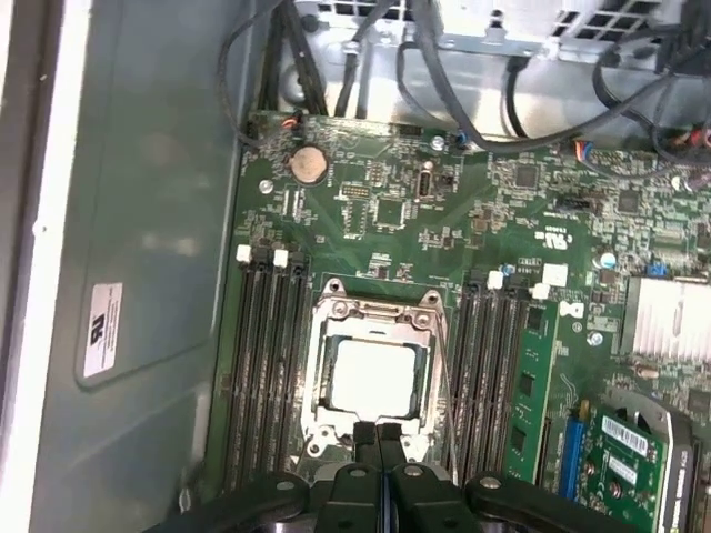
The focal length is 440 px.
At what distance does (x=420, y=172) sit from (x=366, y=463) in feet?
0.523

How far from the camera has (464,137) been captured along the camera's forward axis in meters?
0.239

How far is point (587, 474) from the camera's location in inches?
8.83

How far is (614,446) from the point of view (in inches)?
8.05

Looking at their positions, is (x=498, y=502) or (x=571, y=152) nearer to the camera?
(x=498, y=502)

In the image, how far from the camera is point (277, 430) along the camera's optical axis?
0.826ft

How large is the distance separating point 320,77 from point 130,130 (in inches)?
5.94

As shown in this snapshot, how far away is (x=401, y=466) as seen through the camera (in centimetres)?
11.8

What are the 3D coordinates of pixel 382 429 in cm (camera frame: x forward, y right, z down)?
(14.9, 1.0, 5.4)

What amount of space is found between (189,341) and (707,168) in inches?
11.58

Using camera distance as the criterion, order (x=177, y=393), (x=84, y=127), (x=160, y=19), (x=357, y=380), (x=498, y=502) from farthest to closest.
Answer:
1. (x=357, y=380)
2. (x=177, y=393)
3. (x=160, y=19)
4. (x=84, y=127)
5. (x=498, y=502)

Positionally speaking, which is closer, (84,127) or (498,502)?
(498,502)

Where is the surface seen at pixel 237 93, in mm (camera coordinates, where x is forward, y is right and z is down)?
(241, -63, -98)

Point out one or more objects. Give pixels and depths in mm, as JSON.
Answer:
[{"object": "heatsink", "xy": [667, 317], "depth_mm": 232}, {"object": "cpu cover", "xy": [372, 318], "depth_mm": 245}, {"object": "expansion card", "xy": [622, 455], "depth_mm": 198}]

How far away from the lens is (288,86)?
10.56 inches

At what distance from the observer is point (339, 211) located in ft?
0.826

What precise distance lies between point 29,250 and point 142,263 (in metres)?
0.060

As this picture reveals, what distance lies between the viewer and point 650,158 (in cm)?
24.4
